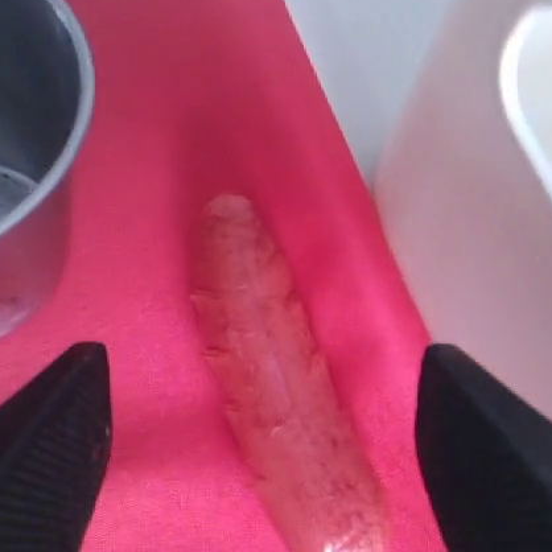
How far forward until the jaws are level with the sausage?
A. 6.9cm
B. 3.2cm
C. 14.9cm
B. 3.2cm
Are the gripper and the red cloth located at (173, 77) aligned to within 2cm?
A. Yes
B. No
B. No
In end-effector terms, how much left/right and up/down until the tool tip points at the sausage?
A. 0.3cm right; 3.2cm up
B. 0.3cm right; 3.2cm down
B. 0.3cm right; 3.2cm down
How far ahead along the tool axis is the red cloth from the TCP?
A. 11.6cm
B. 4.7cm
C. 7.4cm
A. 11.6cm
